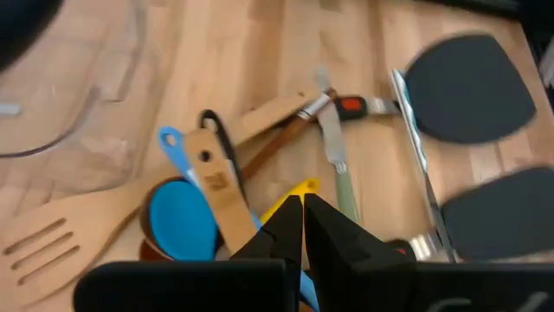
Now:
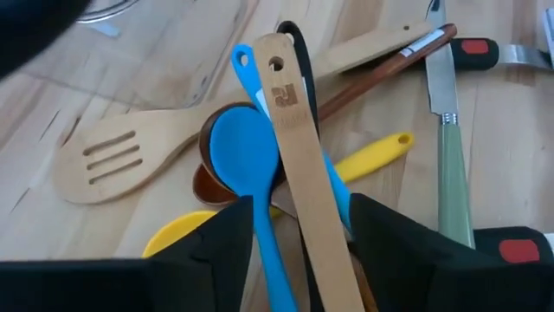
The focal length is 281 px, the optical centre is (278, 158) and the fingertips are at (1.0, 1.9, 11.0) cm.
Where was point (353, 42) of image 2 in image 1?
[260, 110]
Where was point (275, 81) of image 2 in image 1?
[207, 170]
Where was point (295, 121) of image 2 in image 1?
[228, 202]
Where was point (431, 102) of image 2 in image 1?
[327, 154]
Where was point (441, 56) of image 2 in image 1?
[329, 115]
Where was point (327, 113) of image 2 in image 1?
[249, 174]
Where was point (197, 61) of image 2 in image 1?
[120, 136]
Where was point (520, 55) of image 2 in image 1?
[382, 106]
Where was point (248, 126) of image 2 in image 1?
[184, 200]
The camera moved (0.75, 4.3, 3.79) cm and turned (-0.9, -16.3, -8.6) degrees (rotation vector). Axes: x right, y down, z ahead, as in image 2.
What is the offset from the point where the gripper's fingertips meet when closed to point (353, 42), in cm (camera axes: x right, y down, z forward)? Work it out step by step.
In image 1: (260, 110)
Lens distortion: small
Corrected for the turn = (260, 110) rotated by (0.9, 16.3, 8.6) degrees = (349, 108)
Parallax in y = 108 - 42 = 66 px
Pixels from centre = 108 - 158 = -50 px
Depth = (focal length * move down - pixels from centre * move ahead) / parallax = (281 * 4.3 - (-50) * 3.79) / 66 = (1208.3 - (-189.5)) / 66 = 1397.8 / 66 = 21.2 cm
Right of the camera: about 5.7 cm
Down from the camera: about -8.9 cm
From the fingertips = (right, down, depth) - fingertips = (5.7, -8.9, 21.2) - (1.0, 1.9, 11.0) = (4.7, -10.8, 10.2) cm
Would the fingertips close on that exact spot? no
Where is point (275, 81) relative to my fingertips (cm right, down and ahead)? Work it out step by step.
In image 1: (207, 170)
Lens distortion: small
Corrected for the turn = (207, 170) rotated by (0.9, 16.3, 8.6) degrees = (287, 161)
Parallax in y = 161 - 81 = 80 px
Pixels from centre = 161 - 158 = 3 px
Depth = (focal length * move down - pixels from centre * move ahead) / parallax = (281 * 4.3 - 3 * 3.79) / 80 = (1208.3 - 11.37) / 80 = 1196.93 / 80 = 15.0 cm
Right of the camera = (x - centre x) * depth / focal length = (275 - 278) * 15.0 / 281 = -0.2 cm
Down from the camera = (y - centre y) * depth / focal length = (81 - 158) * 15.0 / 281 = -4.1 cm
From the fingertips = (right, down, depth) - fingertips = (-0.2, -4.1, 15.0) - (1.0, 1.9, 11.0) = (-1.2, -6.0, 4.0) cm
Would the fingertips close on that exact spot? no
